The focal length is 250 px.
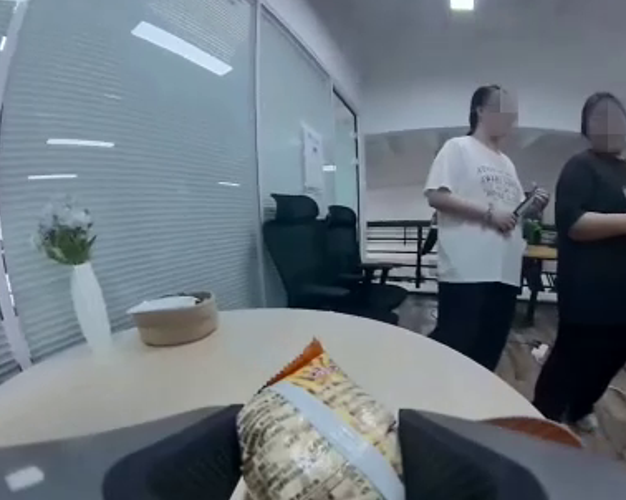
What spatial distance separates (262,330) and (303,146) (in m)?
1.488

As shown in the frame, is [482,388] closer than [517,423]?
No

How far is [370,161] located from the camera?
3.477m

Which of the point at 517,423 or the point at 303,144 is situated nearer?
the point at 517,423

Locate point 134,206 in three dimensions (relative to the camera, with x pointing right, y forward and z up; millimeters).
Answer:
(-573, 722, 157)

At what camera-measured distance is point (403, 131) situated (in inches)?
114.46

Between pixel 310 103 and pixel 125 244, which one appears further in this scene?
pixel 310 103

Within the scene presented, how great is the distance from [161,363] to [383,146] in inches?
143.52

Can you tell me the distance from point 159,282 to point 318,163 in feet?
5.009

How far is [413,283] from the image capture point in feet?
10.278

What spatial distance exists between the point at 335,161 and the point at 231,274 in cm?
163.4

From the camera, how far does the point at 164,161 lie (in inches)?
32.18

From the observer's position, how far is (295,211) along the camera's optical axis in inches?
54.80

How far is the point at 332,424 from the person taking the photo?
7.1cm

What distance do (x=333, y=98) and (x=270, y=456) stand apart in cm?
273.4

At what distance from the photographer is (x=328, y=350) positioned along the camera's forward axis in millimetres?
461

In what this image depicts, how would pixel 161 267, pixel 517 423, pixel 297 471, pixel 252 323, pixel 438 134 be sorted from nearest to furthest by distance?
1. pixel 297 471
2. pixel 517 423
3. pixel 252 323
4. pixel 161 267
5. pixel 438 134

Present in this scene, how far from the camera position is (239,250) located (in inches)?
46.43

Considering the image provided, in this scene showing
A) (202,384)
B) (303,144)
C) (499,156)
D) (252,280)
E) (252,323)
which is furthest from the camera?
(303,144)

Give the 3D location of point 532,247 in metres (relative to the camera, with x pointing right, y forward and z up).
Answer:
(2.036, 1.890, 0.091)

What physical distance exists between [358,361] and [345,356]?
0.030 m

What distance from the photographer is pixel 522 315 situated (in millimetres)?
2133

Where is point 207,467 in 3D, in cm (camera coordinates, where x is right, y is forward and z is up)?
(-3.4, 5.8, -6.8)
